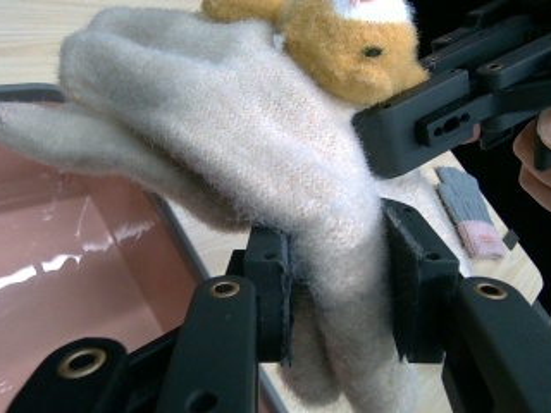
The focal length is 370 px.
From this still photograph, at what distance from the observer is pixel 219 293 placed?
7.0 cm

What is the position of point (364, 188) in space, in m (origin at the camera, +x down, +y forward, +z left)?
(-0.004, 0.086, -0.021)

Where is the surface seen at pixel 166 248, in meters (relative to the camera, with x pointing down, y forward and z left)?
(0.025, 0.227, 0.065)

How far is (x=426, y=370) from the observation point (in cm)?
35.7

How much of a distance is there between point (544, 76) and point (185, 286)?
7.77 inches

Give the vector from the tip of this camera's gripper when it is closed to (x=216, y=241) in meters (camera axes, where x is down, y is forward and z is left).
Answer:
(0.024, 0.214, 0.069)

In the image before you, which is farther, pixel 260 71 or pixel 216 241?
pixel 216 241

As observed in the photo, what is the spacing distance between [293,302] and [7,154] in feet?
0.777

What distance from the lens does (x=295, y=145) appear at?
0.294ft

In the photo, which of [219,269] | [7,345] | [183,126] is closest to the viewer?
[183,126]

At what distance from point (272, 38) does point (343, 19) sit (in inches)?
0.83

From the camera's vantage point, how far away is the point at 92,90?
9.1 centimetres

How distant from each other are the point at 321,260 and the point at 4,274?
0.798ft

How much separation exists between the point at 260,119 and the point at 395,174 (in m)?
0.051

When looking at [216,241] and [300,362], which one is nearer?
[300,362]

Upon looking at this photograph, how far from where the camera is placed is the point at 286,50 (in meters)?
0.108

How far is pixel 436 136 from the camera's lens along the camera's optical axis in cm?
10.9

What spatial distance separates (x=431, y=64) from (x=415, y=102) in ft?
0.128

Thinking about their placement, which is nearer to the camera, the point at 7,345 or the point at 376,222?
the point at 376,222

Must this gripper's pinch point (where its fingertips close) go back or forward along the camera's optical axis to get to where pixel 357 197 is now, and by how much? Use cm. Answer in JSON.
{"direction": "back", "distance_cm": 2.8}

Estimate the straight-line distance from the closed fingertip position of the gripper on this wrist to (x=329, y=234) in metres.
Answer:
0.030

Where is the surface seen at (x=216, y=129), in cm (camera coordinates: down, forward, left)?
(-1.7, 8.2, 1.3)

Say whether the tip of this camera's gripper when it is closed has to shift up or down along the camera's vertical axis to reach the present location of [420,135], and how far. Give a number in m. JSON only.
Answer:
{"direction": "up", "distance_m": 0.028}

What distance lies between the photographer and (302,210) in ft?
0.268

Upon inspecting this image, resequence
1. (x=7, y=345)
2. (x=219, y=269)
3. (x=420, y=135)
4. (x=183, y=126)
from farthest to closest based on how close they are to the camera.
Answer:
(x=219, y=269) → (x=7, y=345) → (x=420, y=135) → (x=183, y=126)

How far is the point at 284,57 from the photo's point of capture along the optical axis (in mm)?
106

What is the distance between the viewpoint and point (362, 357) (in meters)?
0.086
